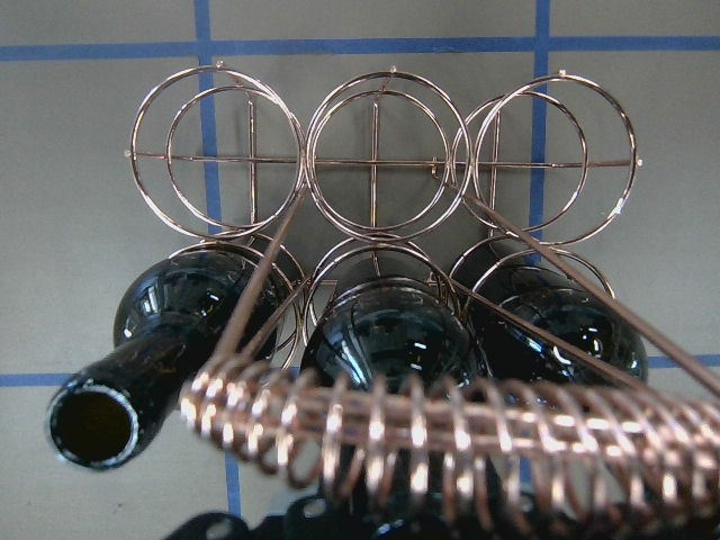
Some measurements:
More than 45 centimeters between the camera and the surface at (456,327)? no
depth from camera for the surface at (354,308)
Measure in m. 0.208 meters
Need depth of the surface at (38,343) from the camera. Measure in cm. 39.5 centimeters
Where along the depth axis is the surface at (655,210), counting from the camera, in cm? 39.0 centimeters
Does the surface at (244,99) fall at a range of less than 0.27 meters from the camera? no
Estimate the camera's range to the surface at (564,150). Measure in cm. 38.0 centimeters
